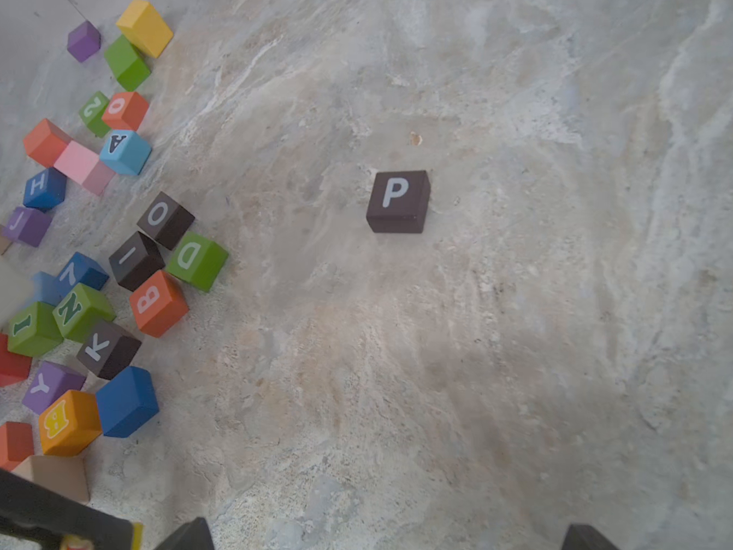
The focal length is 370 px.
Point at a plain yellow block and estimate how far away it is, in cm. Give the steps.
Location: (140, 24)
Edge pixels: (132, 44), (158, 13)
Size in the image = √((158 − 132)² + (44 − 13)²) = 40 px
Actual size ≈ 3.8 cm
Depth = focal length × actual size ÷ size in the image = 370 × 3.8 ÷ 40 = 35.1 cm
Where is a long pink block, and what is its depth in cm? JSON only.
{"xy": [78, 163], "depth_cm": 33.4}
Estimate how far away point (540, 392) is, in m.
0.17
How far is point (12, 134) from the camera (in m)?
0.44
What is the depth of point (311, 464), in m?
0.19
